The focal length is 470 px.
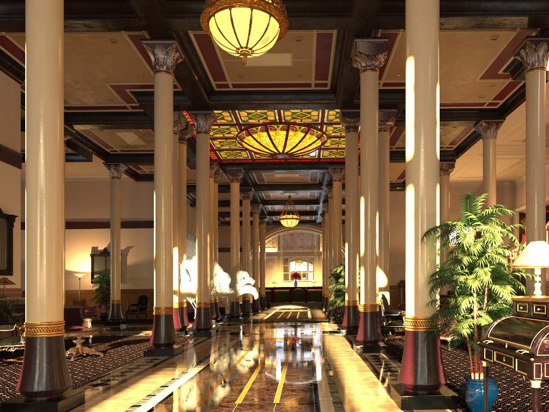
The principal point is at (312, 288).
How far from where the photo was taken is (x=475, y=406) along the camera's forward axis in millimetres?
4399

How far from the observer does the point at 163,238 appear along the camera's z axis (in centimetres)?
878

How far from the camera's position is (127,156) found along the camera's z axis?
55.3ft

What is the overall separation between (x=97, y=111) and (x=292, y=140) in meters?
5.52

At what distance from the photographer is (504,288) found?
404 cm

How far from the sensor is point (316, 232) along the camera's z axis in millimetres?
33964

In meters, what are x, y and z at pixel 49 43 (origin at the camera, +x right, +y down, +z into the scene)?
(-2.70, -2.50, 4.74)

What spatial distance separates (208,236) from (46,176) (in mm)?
7582

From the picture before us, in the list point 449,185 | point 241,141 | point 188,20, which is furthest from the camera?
point 449,185

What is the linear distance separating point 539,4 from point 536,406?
7.96 metres

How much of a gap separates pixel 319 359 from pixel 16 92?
9.04m

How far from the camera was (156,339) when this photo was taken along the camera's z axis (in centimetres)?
872

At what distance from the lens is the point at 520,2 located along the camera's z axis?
8.02 m

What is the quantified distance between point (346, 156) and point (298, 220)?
1190cm

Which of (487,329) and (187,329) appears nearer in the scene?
(487,329)

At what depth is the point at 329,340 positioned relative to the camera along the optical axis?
11018mm

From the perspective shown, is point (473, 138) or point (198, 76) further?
point (473, 138)

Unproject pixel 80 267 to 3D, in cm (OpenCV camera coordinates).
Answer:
(-1016, -93, 2051)

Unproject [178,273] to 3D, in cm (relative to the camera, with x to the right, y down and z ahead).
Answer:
(-371, -44, 1302)

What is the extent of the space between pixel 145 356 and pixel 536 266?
7.11m

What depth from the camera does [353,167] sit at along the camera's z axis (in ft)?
40.2

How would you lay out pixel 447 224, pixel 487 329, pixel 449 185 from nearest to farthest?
pixel 487 329 < pixel 447 224 < pixel 449 185

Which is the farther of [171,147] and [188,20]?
[171,147]
